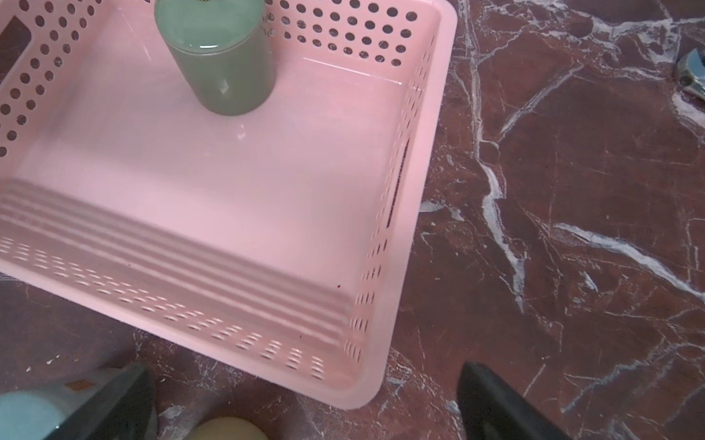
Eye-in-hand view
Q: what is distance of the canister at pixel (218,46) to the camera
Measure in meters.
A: 0.205 meters
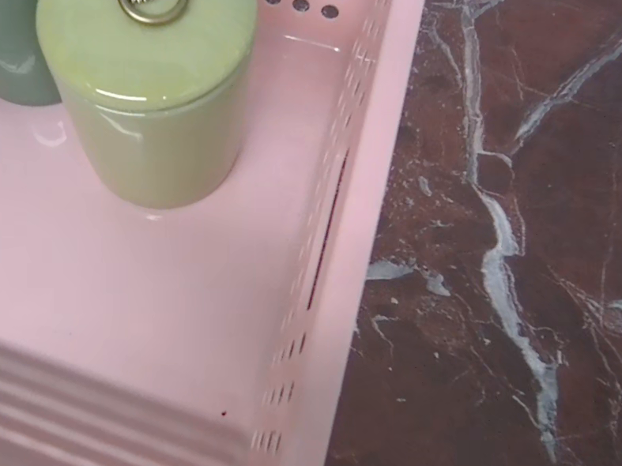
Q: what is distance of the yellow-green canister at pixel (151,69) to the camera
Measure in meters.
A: 0.171 meters
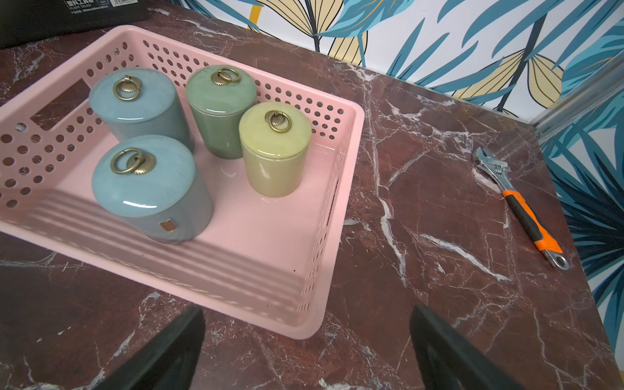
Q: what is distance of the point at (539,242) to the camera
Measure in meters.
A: 0.322 meters
